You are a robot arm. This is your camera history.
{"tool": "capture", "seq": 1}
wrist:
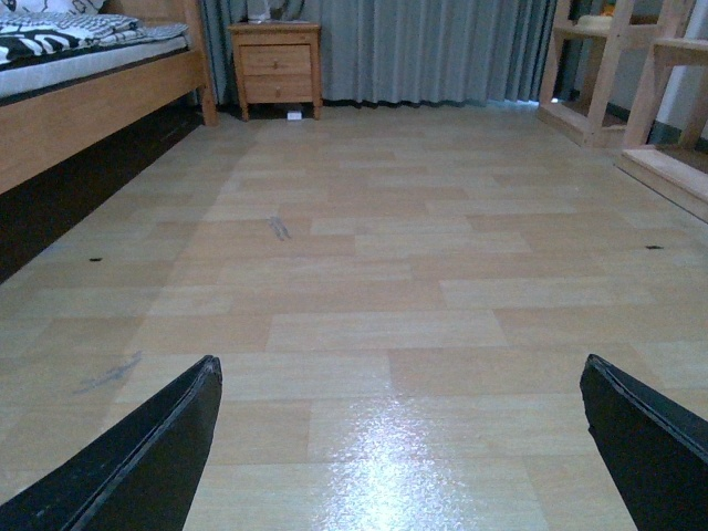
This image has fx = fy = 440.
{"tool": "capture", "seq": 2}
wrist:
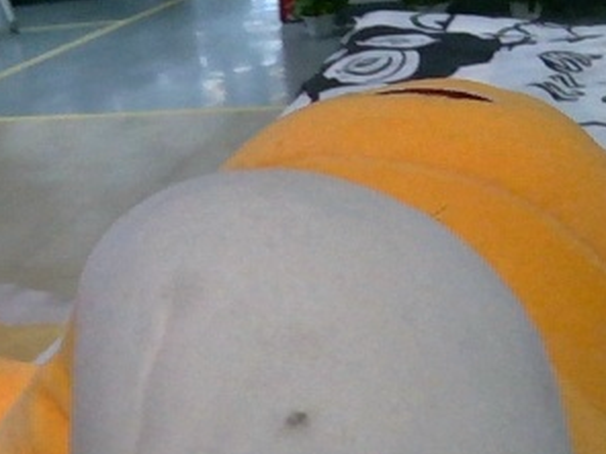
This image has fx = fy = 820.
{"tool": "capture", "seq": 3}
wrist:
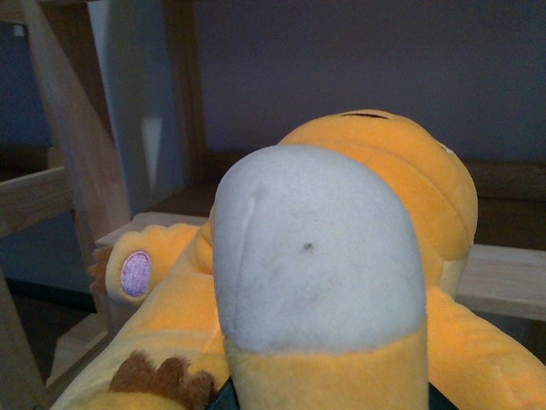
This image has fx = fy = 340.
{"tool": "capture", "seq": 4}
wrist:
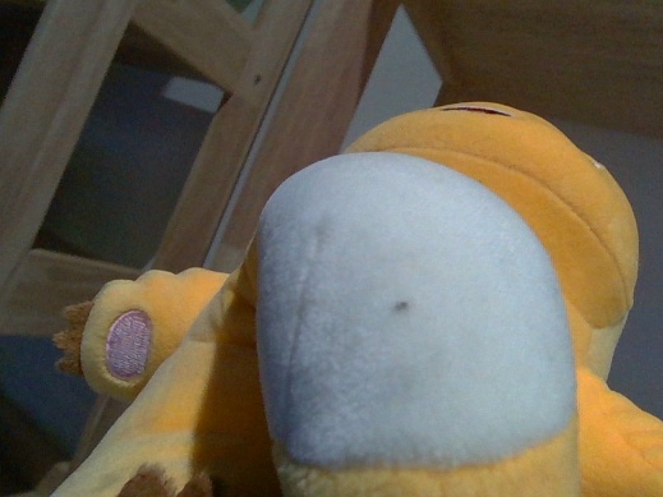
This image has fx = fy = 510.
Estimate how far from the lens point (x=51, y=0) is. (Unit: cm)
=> That's 46.4 centimeters.
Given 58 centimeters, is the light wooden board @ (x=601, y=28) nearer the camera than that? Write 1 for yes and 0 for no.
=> 1
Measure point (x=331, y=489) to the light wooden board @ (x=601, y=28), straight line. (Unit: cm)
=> I get 37.7 centimeters.
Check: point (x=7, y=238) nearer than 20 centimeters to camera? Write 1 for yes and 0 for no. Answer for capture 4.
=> 0
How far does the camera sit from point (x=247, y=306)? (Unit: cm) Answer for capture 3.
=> Its depth is about 7.0 centimeters.
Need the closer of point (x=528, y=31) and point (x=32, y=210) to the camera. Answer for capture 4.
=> Point (x=528, y=31).
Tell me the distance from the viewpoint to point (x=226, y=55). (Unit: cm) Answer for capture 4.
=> That's 62.4 centimeters.
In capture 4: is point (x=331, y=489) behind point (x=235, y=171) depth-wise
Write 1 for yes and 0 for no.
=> 0
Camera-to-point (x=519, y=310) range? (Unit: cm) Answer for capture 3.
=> It's 29.3 centimeters away.
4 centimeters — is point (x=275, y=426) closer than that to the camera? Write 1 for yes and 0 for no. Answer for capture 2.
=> 0
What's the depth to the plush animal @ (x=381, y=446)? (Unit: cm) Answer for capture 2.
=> I'd say 8.9 centimeters.
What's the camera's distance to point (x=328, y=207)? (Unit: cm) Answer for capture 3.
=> It's 7.2 centimeters away.
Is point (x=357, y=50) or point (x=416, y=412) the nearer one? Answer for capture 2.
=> Point (x=416, y=412), it seems.
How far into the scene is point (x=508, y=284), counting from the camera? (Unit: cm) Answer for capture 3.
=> I'd estimate 31.3 centimeters.
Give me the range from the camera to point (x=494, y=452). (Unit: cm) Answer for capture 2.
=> About 9.3 centimeters.
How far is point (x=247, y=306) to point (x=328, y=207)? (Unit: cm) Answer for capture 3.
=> Roughly 2.7 centimeters.
